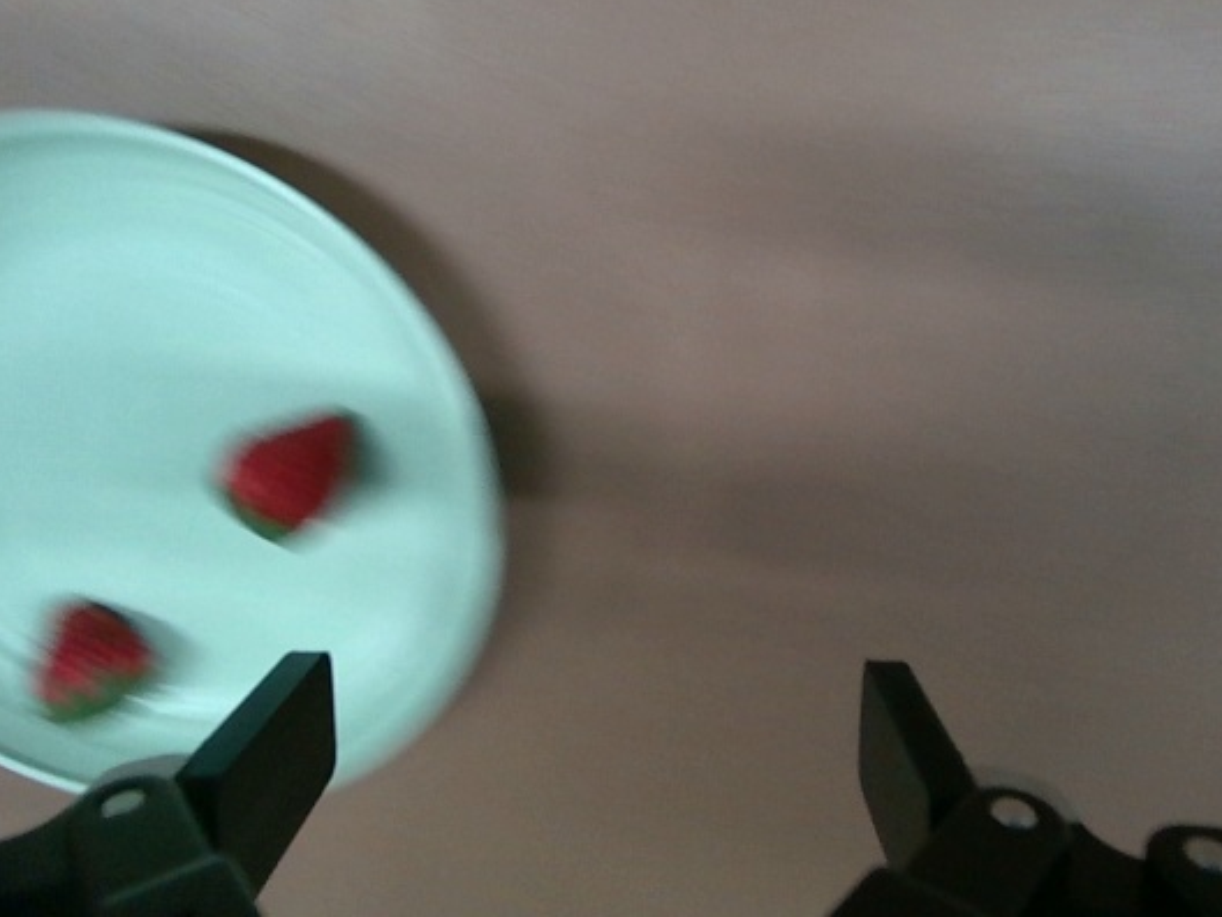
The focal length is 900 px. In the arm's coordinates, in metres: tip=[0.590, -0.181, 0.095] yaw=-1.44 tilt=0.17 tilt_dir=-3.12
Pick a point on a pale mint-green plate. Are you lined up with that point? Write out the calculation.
Pale mint-green plate: at (130, 302)
Spot straight below the gripper: (625, 497)
Offset right in the image: about -0.135 m
Offset up in the image: about 0.061 m
Image right, in the arm's axes = (cos(yaw), sin(yaw)) = (cos(-1.44), sin(-1.44)) = (0.130, -0.991)
Image up, in the arm's axes = (-sin(yaw), cos(yaw)) = (0.991, 0.130)
Move = offset right * image right + offset up * image up = -0.135 * (0.130, -0.991) + 0.061 * (0.991, 0.130) = (0.043, 0.142) m
New position = tip + move = (0.590, -0.181) + (0.043, 0.142) = (0.633, -0.039) m
Length of the move = sqrt(0.043^2 + 0.142^2) = 0.148 m
Lined up (within 0.02 m)? 0.148 >= 0.02, so no
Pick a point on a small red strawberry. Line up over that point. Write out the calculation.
Small red strawberry: at (100, 656)
Spot straight below the gripper: (625, 497)
Offset right in the image: about -0.157 m
Offset up in the image: about -0.044 m
Image right, in the arm's axes = (cos(yaw), sin(yaw)) = (cos(-1.44), sin(-1.44)) = (0.130, -0.991)
Image up, in the arm's axes = (-sin(yaw), cos(yaw)) = (0.991, 0.130)
Move = offset right * image right + offset up * image up = -0.157 * (0.130, -0.991) + (-0.044) * (0.991, 0.130) = (-0.064, 0.150) m
New position = tip + move = (0.590, -0.181) + (-0.064, 0.150) = (0.526, -0.031) m
Length of the move = sqrt((-0.064)^2 + 0.150^2) = 0.163 m
Lined up before moving (within 0.02 m)? 0.163 >= 0.02, so no
